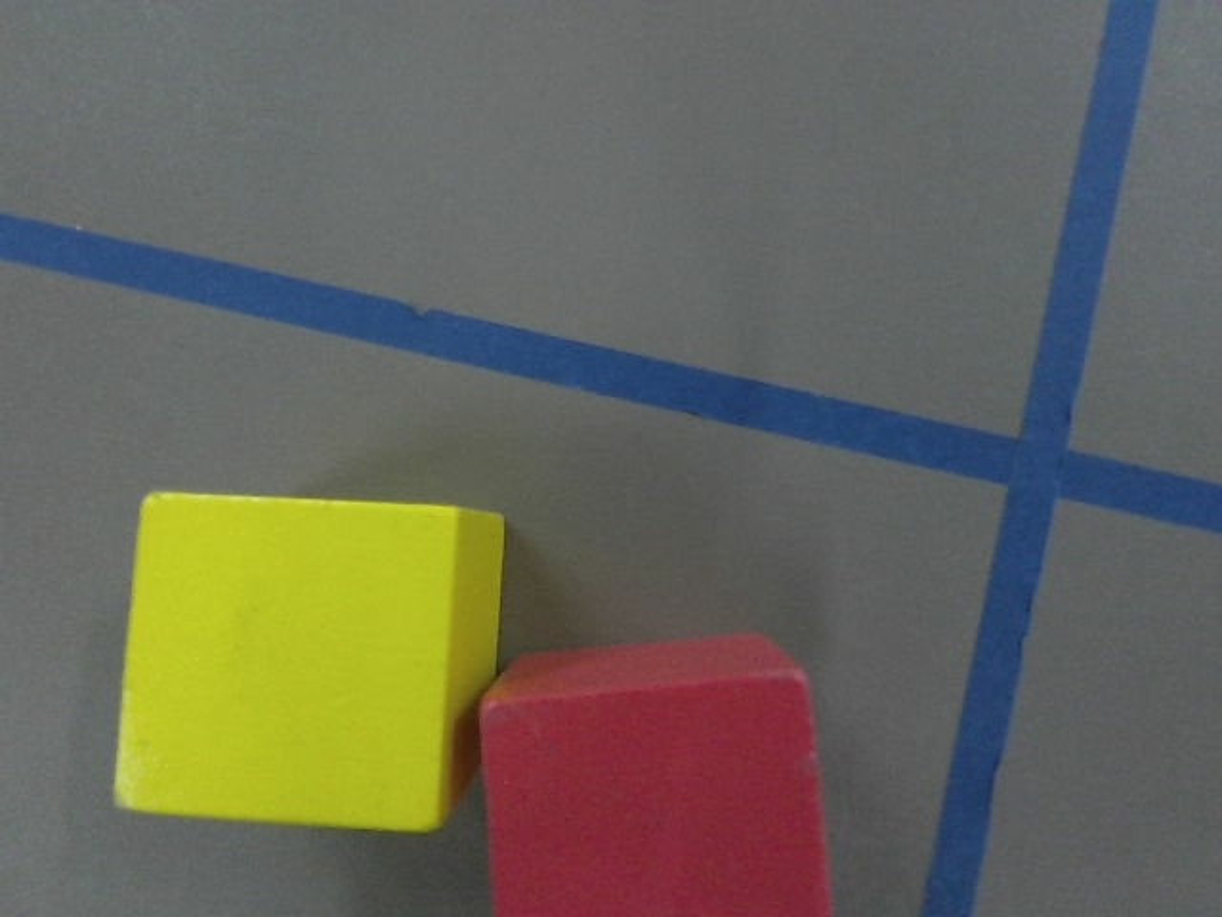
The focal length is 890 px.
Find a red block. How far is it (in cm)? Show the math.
Position in the image: (652, 768)
Opposite edges: (488, 798), (817, 772)
Apparent span = √((817 − 488)² + (798 − 772)²) = 330 px
Actual span ≈ 4.9 cm
Depth = focal length × actual span / apparent span = 890 × 4.9 / 330 = 13.2 cm
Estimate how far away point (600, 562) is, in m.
0.180
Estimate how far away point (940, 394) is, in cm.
17.8
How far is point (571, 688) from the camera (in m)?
0.134
